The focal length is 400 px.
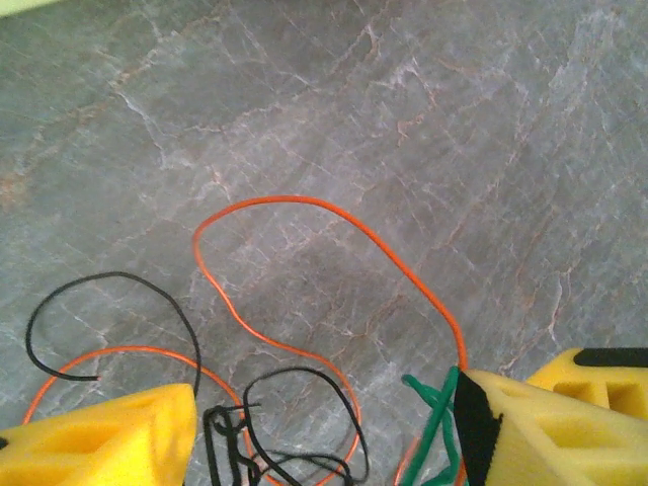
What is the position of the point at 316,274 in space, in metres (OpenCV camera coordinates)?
(-0.001, 0.016, 0.209)

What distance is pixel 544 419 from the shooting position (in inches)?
2.68

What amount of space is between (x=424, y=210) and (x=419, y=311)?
5.9 cm

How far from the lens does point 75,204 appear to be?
0.565 feet

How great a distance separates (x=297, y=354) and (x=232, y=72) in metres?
0.146

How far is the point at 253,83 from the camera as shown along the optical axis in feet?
0.663

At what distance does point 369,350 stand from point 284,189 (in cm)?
9.8

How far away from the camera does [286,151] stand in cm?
20.6

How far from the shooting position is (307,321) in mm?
206

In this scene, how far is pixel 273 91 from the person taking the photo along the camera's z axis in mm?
205

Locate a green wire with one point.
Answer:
(435, 425)

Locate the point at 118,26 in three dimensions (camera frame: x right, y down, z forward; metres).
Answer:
(-0.092, -0.100, 0.182)

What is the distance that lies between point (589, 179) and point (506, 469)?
0.281 m

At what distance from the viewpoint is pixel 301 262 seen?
0.206 m

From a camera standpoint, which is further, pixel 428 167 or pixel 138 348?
pixel 428 167

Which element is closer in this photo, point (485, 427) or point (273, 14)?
point (485, 427)

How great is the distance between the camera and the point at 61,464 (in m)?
0.059

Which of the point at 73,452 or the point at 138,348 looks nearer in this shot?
the point at 73,452
